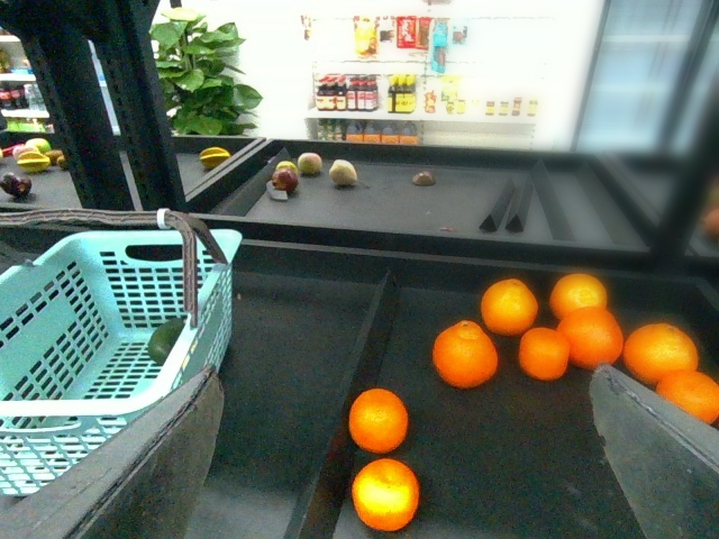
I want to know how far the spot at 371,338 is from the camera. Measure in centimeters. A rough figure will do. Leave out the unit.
70
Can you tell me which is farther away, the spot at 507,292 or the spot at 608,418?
spot at 507,292
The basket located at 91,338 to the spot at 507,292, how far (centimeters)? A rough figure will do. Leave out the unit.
69
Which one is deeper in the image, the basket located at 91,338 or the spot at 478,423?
basket located at 91,338
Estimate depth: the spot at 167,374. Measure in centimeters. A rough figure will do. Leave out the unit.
45
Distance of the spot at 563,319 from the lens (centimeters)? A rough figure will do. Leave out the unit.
73
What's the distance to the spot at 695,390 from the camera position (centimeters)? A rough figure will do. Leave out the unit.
56
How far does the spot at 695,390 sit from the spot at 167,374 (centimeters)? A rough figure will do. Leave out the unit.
63
